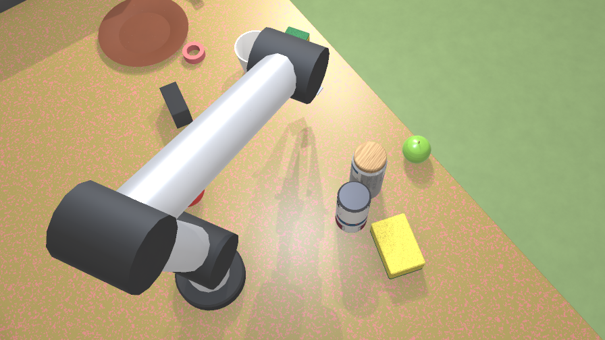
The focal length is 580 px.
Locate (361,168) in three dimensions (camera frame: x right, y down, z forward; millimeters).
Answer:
(114, -2, 1124)

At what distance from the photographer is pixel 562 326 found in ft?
3.68

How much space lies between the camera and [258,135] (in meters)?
1.32

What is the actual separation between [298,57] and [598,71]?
1.72 meters

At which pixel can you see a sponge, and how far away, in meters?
(397,246), 1.157 meters

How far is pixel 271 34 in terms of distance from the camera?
3.304 ft

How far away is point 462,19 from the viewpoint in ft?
7.77

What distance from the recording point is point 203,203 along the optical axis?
1250mm

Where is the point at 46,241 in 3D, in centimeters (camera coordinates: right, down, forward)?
(-29.9, 8.3, 68.2)

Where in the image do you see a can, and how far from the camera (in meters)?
(352, 206), 1.108 meters

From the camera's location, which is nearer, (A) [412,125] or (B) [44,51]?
(B) [44,51]

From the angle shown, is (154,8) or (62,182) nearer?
(62,182)

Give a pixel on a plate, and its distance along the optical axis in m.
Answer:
(143,32), 1.451 m

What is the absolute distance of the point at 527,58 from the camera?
2278 mm

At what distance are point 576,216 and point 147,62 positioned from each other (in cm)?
149.4

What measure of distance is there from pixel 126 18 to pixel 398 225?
33.83 inches

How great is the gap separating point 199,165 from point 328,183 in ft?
1.70

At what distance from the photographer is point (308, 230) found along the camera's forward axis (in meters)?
1.22

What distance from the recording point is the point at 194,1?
1.50 meters

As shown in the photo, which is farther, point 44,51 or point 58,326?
point 44,51
